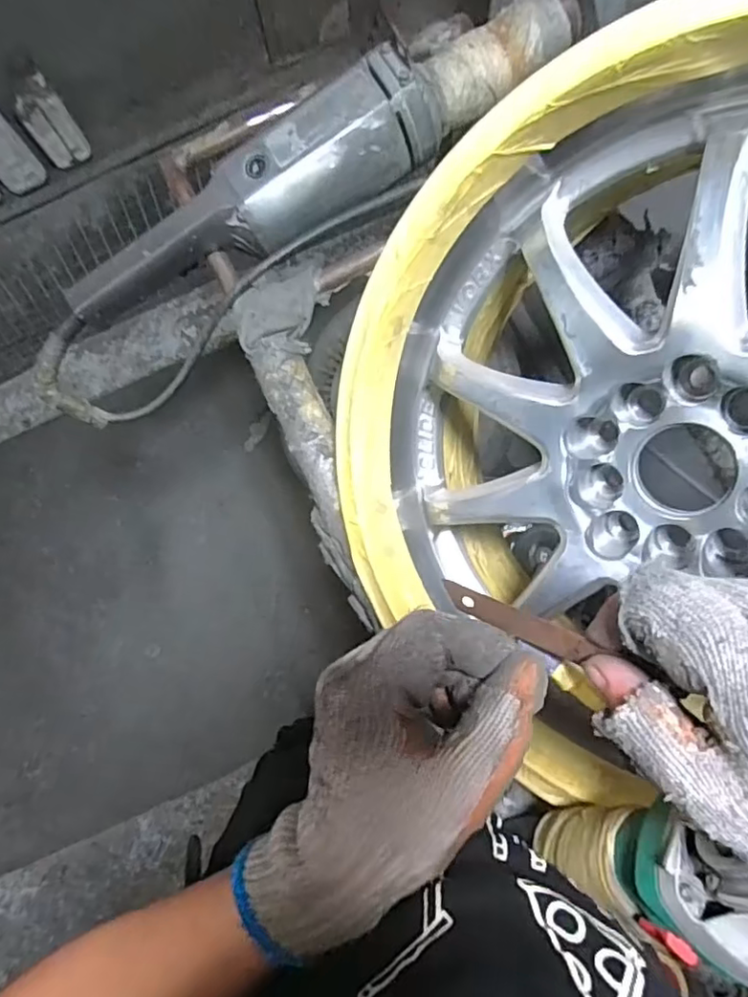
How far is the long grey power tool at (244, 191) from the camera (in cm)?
51.5
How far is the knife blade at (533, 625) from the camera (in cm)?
25.9
